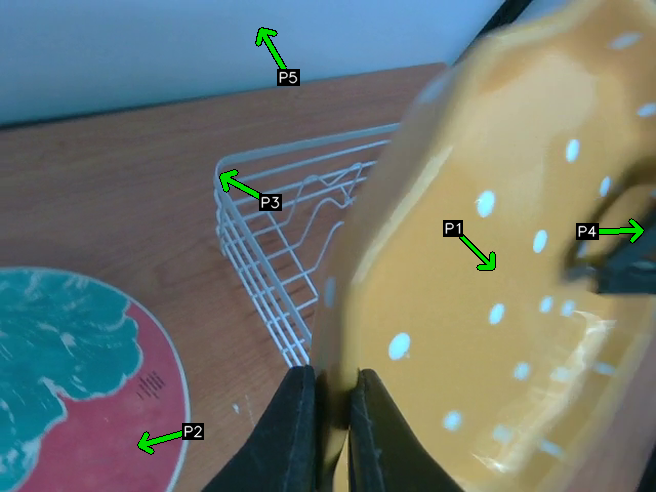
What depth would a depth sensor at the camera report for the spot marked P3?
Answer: 45.9 centimeters
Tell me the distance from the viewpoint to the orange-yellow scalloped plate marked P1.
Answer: 13.2 centimeters
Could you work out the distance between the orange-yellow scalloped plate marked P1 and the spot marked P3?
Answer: 38.0 centimeters
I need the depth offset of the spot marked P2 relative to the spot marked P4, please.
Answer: 12.7 centimeters
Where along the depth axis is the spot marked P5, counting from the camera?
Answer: 47.8 centimeters
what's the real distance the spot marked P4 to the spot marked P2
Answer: 31.2 centimeters
